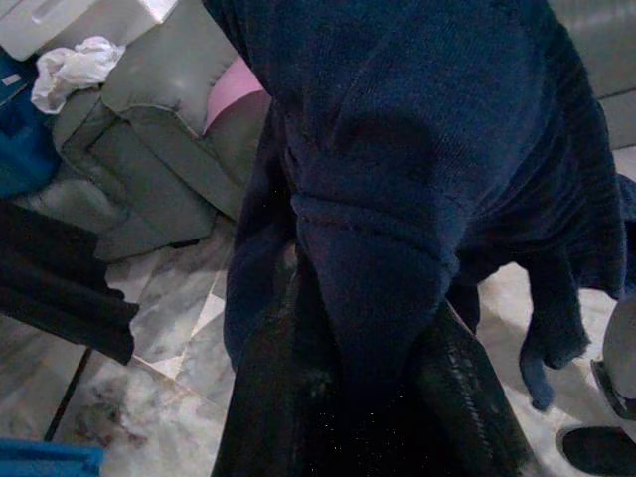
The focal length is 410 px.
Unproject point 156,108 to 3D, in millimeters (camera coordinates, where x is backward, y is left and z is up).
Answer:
(-838, 337, 272)

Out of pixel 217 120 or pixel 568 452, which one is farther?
pixel 217 120

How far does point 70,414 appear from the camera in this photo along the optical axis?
3.563 feet

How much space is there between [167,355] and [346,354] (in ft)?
3.669

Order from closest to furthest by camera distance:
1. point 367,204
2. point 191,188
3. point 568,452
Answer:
point 367,204 → point 568,452 → point 191,188

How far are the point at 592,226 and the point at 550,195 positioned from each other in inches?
1.02

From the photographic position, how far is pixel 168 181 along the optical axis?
1.045m

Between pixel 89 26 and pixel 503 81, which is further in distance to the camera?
pixel 89 26

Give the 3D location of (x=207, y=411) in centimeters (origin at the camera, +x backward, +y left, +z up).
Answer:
(-90.9, 25.0, -39.3)

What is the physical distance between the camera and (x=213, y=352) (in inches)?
39.50

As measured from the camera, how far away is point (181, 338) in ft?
3.533

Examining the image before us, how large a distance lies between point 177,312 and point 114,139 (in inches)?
19.34

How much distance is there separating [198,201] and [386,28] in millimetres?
1105

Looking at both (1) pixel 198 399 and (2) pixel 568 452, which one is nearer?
(2) pixel 568 452

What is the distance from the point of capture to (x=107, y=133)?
941 millimetres

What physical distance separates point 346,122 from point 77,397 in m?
1.329

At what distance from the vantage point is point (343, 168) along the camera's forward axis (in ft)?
0.211

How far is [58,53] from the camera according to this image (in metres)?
0.888

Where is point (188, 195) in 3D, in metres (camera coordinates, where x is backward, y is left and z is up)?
(-1.087, 0.350, 0.117)

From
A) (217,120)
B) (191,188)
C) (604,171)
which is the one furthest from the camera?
(191,188)

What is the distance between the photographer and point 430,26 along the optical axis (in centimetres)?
6.2

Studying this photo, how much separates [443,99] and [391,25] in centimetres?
1.5

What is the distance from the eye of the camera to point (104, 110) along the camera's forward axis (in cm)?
88.8
